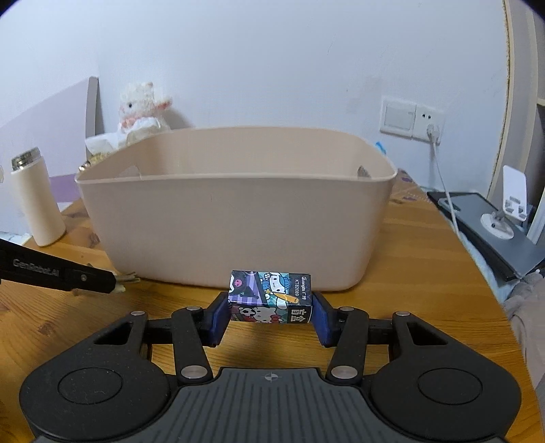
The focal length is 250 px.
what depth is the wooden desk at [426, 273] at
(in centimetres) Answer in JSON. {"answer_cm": 25.3}
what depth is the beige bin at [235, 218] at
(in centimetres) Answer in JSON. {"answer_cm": 17.4}
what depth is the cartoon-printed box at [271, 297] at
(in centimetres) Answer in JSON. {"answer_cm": 12.9}
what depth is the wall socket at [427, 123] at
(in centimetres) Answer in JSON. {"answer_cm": 49.2}
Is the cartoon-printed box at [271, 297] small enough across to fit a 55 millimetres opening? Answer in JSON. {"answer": true}
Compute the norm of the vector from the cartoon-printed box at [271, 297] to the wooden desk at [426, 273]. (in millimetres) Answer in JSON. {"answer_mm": 216}
